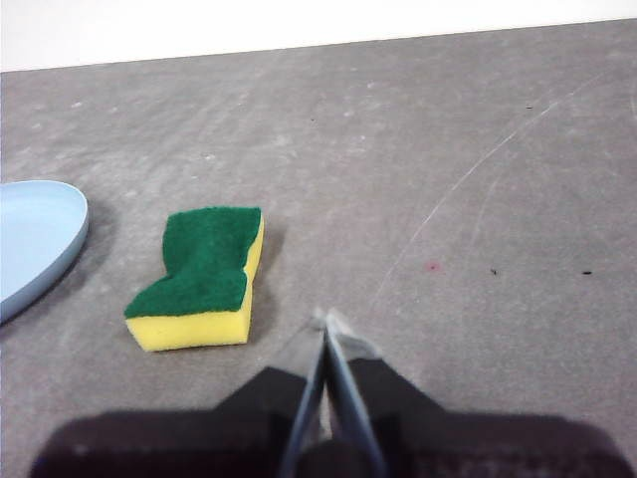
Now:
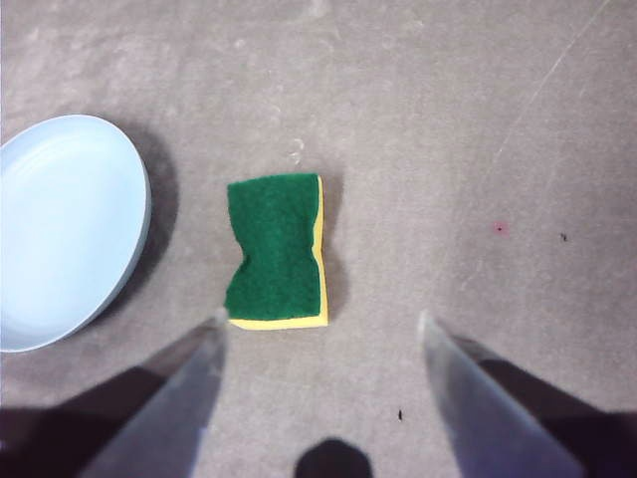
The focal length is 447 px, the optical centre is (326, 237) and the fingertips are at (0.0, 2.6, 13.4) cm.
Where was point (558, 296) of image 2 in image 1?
[495, 316]
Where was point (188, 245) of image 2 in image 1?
[106, 284]
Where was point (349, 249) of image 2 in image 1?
[282, 284]
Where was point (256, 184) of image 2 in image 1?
[199, 212]
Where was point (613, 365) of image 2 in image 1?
[564, 374]
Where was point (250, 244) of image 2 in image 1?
[177, 262]
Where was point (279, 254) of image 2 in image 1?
[208, 259]
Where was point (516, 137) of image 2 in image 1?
[442, 209]
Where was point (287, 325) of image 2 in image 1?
[198, 332]
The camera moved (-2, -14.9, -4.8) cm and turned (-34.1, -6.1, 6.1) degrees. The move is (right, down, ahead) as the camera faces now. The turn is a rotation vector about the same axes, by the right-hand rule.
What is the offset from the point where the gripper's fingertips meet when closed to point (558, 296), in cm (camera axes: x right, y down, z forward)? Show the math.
In image 1: (495, 316)
Lens distortion: small
Corrected for the turn = (495, 316) rotated by (34.1, 6.1, -6.1) degrees = (565, 9)
Disparity in y = 9 − 296 = -287 px
Pixels from centre = 9 − 237 = -228 px
Depth = (focal length × move down − pixels from centre × move ahead) ÷ disparity = (447 × (-14.9) − (-228) × (-4.8)) ÷ (-287) = (-6660.3 − 1094.4) ÷ (-287) = -7754.7 ÷ (-287) = 27.0 cm
Right of the camera = (x − centre x) × depth ÷ focal length = (558 − 326) × 27.0 ÷ 447 = 14.0 cm
Down from the camera = (y − centre y) × depth ÷ focal length = (296 − 237) × 27.0 ÷ 447 = 3.6 cm
Offset = (right, down, depth) − fingertips = (14.0, 3.6, 27.0) − (0.0, 2.6, 13.4) = (14.0, 1.0, 13.6) cm
If I closed now, would that point be between the fingertips? no
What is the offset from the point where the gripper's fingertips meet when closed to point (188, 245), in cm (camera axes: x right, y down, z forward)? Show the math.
In image 1: (106, 284)
Lens distortion: small
Corrected for the turn = (106, 284) rotated by (34.1, 6.1, -6.1) degrees = (135, 27)
Disparity in y = 27 − 245 = -218 px
Pixels from centre = 27 − 237 = -210 px
Depth = (focal length × move down − pixels from centre × move ahead) ÷ disparity = (447 × (-14.9) − (-210) × (-4.8)) ÷ (-218) = (-6660.3 − 1008) ÷ (-218) = -7668.3 ÷ (-218) = 35.2 cm
Right of the camera = (x − centre x) × depth ÷ focal length = (188 − 326) × 35.2 ÷ 447 = -10.9 cm
Down from the camera = (y − centre y) × depth ÷ focal length = (245 − 237) × 35.2 ÷ 447 = 0.6 cm
Offset = (right, down, depth) − fingertips = (-10.9, 0.6, 35.2) − (0.0, 2.6, 13.4) = (-10.9, -2.0, 21.8) cm
If I closed now, would that point be between the fingertips? no
